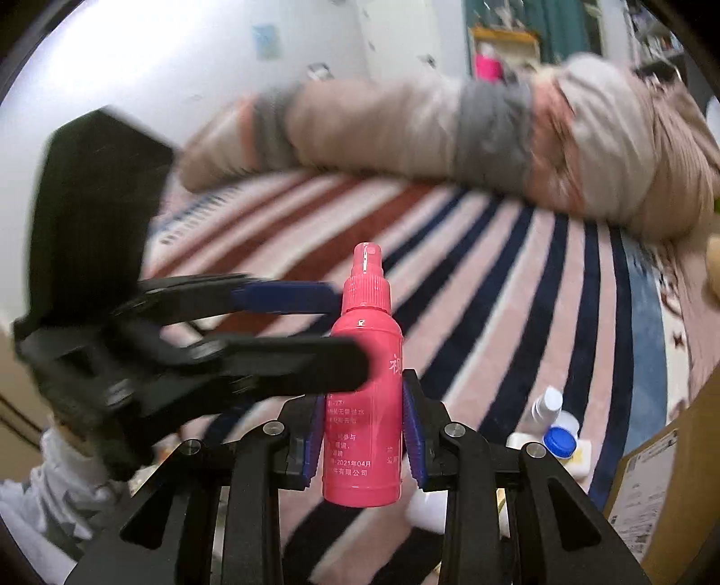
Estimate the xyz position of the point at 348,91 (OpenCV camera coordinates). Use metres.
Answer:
(-0.028, -0.498, 0.498)

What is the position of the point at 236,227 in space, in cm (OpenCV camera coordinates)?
(-25.2, -16.2, 50.9)

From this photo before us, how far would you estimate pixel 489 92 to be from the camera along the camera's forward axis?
0.375 meters

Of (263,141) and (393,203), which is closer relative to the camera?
(393,203)

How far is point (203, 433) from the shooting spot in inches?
8.82

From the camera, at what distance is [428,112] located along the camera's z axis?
16.93 inches

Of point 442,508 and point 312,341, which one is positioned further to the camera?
point 442,508

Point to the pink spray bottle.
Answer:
[366,396]

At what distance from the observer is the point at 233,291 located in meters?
0.139

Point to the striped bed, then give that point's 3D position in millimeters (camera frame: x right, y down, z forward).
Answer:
[495, 279], at (172, -35, 323)

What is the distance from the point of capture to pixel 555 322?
0.856 feet

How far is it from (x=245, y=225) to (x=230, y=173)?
35.2cm

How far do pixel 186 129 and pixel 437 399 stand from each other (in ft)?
7.678

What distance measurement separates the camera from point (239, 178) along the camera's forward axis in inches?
29.61

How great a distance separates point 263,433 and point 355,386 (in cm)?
3.0

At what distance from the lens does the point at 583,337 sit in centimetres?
23.9

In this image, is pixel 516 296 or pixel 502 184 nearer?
pixel 516 296

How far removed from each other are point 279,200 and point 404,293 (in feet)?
1.321

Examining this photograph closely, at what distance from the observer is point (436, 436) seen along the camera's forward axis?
7.4cm
